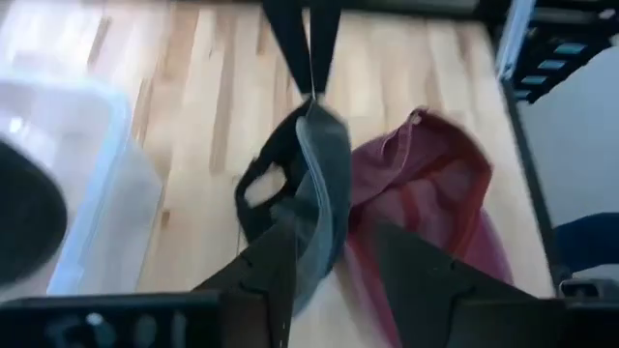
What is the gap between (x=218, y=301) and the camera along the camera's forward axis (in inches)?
1.43

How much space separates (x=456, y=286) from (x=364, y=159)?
30.0 cm

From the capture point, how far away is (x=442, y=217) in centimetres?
34.0

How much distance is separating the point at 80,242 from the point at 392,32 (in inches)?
19.78

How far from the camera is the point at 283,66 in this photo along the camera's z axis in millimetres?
471

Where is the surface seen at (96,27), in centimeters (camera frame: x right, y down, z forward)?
(-33.0, -22.9, 47.3)

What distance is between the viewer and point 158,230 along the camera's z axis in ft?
1.181

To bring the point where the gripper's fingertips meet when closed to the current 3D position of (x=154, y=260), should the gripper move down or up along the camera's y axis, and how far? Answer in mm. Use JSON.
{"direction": "down", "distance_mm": 73}

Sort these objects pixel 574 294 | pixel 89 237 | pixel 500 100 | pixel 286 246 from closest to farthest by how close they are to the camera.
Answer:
pixel 286 246, pixel 89 237, pixel 574 294, pixel 500 100

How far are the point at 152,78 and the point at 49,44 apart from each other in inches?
6.47

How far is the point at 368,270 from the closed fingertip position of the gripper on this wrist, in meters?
0.245

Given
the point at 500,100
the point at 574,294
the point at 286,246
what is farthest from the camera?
the point at 500,100

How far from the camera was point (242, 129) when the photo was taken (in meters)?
0.423

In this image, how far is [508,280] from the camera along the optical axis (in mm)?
345

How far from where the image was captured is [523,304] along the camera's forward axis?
0.044 m

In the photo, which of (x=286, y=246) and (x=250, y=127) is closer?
(x=286, y=246)

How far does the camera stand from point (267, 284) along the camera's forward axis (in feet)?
0.206

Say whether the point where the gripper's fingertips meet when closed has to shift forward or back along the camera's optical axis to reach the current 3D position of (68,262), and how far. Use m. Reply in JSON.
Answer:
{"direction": "forward", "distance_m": 0.082}

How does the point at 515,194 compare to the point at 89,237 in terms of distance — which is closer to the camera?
the point at 89,237

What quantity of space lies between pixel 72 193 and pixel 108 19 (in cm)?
28.9

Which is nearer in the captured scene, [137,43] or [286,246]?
[286,246]

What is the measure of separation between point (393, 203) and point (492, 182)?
175 millimetres

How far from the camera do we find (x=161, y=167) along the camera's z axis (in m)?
0.392

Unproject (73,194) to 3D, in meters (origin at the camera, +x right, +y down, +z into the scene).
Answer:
(-0.282, 0.020, 0.367)

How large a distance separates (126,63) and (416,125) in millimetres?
415

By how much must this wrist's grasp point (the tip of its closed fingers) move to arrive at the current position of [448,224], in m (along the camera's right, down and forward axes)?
(0.137, 0.032, 0.228)

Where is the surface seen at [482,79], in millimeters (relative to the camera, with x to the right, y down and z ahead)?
(265, -153, 485)
